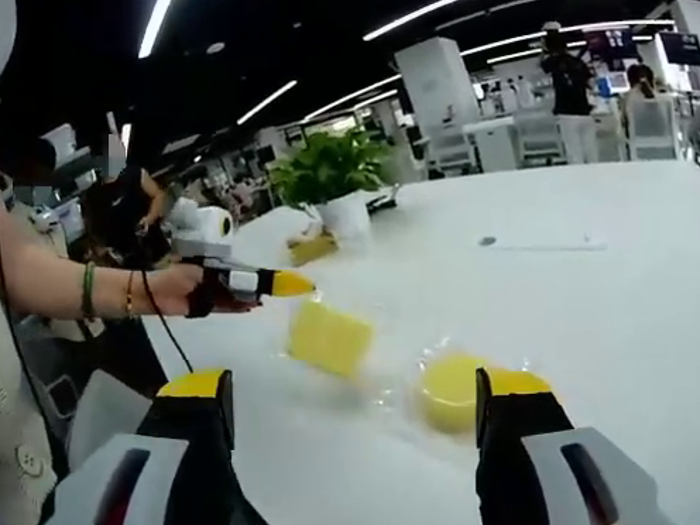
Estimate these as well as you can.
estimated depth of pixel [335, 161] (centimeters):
79.7
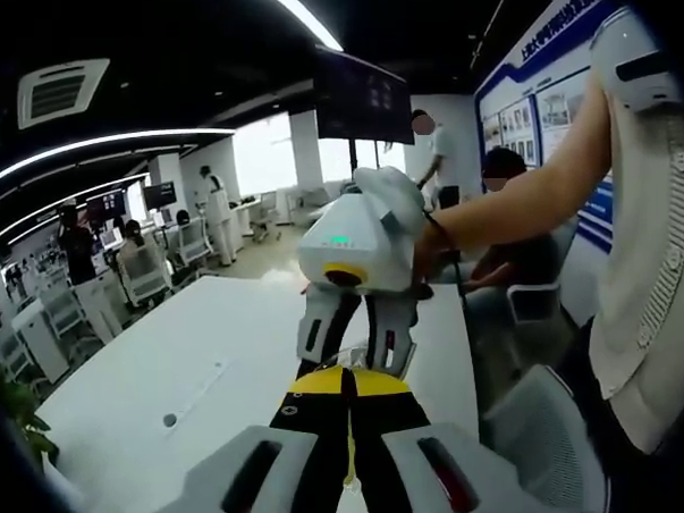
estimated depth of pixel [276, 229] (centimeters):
492.8
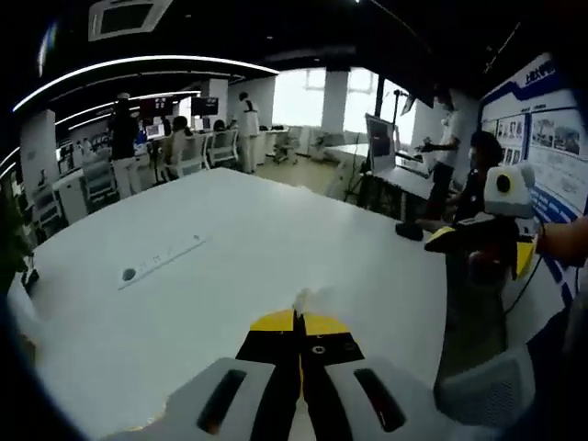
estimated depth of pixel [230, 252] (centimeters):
42.9
